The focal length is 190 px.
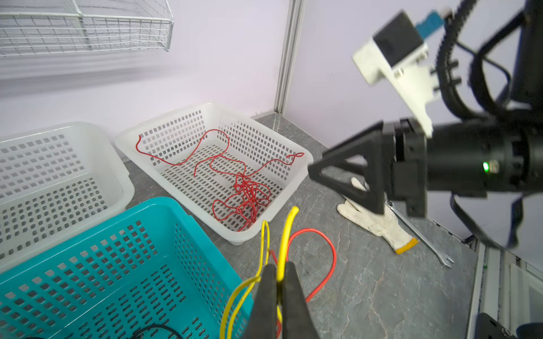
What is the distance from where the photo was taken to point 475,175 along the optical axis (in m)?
0.141

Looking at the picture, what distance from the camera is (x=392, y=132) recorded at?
0.157m

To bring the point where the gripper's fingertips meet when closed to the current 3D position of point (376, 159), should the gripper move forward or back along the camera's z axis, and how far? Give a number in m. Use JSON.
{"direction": "forward", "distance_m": 0.056}

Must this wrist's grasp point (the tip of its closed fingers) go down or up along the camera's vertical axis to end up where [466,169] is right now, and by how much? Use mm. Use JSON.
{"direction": "up", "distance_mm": 49}

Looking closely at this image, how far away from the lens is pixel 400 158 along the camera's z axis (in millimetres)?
151

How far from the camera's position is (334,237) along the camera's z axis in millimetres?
417

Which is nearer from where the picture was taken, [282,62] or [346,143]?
[346,143]

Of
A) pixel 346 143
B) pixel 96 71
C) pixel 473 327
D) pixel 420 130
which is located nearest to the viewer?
pixel 420 130

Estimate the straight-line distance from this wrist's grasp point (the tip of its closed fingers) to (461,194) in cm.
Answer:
16.4

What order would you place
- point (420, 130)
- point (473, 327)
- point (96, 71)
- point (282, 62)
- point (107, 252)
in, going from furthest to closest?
point (282, 62) > point (96, 71) > point (473, 327) > point (107, 252) > point (420, 130)

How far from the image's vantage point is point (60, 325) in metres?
0.251

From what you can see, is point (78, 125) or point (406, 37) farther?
point (78, 125)

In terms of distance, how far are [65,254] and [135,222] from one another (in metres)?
0.073

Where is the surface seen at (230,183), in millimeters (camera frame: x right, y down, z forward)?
(-108, 39, 468)

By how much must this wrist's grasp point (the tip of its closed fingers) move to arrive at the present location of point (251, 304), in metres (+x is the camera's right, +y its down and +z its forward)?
(-0.026, 0.096, 0.124)

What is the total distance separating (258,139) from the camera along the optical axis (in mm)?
497

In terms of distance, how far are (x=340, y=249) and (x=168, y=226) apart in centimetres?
32.9

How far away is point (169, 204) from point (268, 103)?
0.595 meters

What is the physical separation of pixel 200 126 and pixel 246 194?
234 millimetres

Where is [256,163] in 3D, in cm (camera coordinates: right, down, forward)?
(-4.9, -0.7, 52.0)

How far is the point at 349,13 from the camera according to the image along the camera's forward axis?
52.6 centimetres

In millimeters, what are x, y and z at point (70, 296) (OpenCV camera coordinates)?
(-268, 159, 249)

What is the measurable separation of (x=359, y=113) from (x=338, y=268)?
436 mm

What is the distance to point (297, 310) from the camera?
0.065m

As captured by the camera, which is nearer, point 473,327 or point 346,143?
point 346,143

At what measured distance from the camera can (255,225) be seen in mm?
289

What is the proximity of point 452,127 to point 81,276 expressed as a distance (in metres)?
0.443
